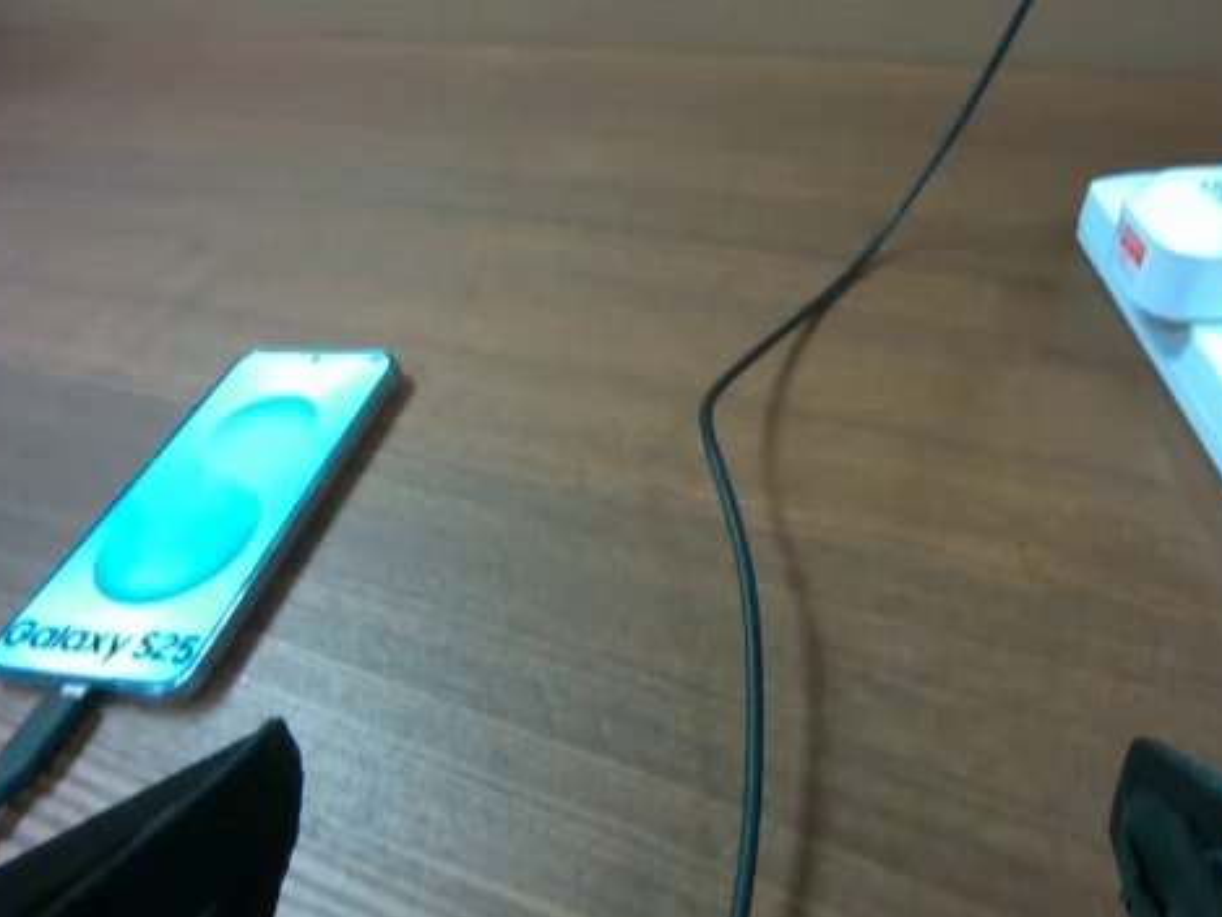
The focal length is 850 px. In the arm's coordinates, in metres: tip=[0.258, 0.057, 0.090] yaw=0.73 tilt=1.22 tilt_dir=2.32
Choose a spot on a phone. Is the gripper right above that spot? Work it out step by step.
Phone: pixel (134, 613)
Going straight down, the gripper lands: below the picture
Error right in the picture ≈ -0.170 m
Error up in the picture ≈ 0.095 m
Picture right, in the arm's axes = (cos(yaw), sin(yaw)) = (cos(0.73), sin(0.73)) = (0.745, 0.667)
Picture up, in the arm's axes = (-sin(yaw), cos(yaw)) = (-0.667, 0.745)
Move = error right × picture right + error up × picture up = -0.170 × (0.745, 0.667) + 0.095 × (-0.667, 0.745) = (-0.190, -0.043) m
Target = tip + move = (0.258, 0.057) + (-0.190, -0.043) = (0.068, 0.014) m
Length of the move = √((-0.190)² + (-0.043)²) = 0.195 m
Lined up (within 0.02 m)? 0.195 ≥ 0.02, so no
